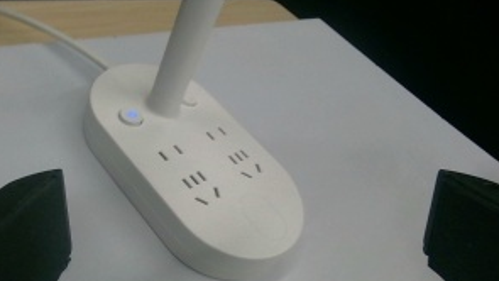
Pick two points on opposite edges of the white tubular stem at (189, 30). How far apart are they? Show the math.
Actual span ~ 2.1 cm
Edges: (174, 24), (207, 37)
Span in the image = sqrt((207 - 174)**2 + (37 - 24)**2) = 35 px
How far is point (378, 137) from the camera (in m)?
0.42
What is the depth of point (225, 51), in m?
0.41
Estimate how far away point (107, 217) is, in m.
0.22
